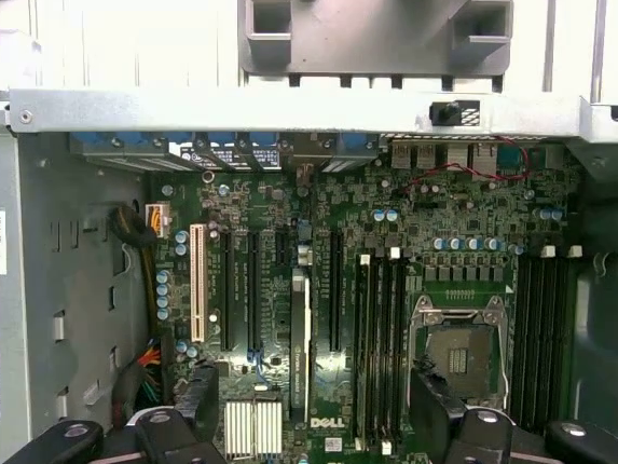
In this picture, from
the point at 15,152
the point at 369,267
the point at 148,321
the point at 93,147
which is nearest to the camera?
the point at 15,152

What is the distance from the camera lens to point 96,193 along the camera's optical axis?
0.234 metres

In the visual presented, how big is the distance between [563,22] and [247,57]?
248 mm

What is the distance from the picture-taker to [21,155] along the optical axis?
0.167 m

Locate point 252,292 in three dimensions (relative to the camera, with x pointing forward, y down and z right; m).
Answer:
(0.318, 0.046, -0.042)

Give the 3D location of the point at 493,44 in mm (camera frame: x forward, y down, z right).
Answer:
(300, -130, 128)

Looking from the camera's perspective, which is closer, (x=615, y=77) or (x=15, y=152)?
(x=15, y=152)

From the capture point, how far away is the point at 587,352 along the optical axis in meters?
0.322

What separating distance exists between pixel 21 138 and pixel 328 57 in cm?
22.7

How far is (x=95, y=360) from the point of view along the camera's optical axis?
0.766ft

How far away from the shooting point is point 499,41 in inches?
11.59

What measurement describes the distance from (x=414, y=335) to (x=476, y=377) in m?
0.059

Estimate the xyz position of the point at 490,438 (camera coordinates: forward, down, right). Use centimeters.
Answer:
(8.9, 4.3, 3.8)

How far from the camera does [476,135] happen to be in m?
0.172

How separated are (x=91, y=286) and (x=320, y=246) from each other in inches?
6.23

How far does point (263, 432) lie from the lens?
32.2 cm

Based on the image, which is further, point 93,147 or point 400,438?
point 400,438

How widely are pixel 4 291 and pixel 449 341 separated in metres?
0.288

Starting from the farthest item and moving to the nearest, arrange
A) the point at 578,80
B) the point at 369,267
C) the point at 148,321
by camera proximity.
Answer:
the point at 578,80 → the point at 148,321 → the point at 369,267

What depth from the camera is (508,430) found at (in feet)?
0.307

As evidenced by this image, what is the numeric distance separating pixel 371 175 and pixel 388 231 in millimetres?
44

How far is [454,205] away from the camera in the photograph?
0.322m
